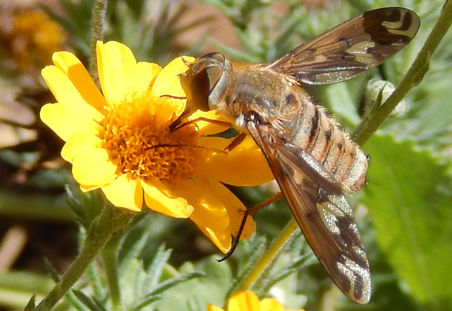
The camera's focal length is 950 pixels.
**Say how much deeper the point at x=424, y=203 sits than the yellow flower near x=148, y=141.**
~21 millimetres.

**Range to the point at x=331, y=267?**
~49 millimetres.

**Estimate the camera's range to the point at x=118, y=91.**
~57 millimetres.

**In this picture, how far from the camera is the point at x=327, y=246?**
~50 millimetres.

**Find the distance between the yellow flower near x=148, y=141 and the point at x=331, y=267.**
~14 millimetres.

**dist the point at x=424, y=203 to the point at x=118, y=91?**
~31 millimetres.

